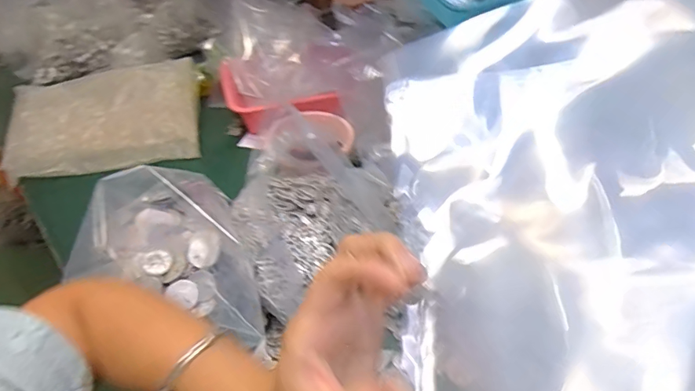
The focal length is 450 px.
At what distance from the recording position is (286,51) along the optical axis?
874 mm

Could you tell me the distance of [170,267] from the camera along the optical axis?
1.833ft

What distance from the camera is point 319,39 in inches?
37.18

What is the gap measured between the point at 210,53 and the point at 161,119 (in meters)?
0.273

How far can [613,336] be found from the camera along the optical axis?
0.211 m

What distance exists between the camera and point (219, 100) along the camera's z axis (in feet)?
3.219

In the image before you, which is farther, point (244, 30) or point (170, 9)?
point (170, 9)

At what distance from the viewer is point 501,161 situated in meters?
0.275

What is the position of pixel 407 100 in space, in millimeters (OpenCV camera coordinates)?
(39, -63, 300)

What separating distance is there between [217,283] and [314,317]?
37.7 cm

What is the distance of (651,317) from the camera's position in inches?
8.00

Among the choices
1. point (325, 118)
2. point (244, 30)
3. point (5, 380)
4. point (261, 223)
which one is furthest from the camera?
point (244, 30)

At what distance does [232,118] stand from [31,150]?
36.6 cm

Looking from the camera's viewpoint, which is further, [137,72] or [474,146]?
[137,72]

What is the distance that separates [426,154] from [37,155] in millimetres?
804

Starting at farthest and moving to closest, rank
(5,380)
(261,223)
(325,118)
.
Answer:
(325,118) > (261,223) > (5,380)

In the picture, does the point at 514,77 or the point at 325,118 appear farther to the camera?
the point at 325,118

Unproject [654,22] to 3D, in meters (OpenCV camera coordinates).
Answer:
(0.178, -0.100, 0.264)

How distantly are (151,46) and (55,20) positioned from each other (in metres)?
0.312

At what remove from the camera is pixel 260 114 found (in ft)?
2.865

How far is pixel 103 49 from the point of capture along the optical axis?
102.3 cm

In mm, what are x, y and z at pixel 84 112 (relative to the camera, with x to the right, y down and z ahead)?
(-500, -158, 858)

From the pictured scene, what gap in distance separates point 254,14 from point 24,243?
4.209 feet
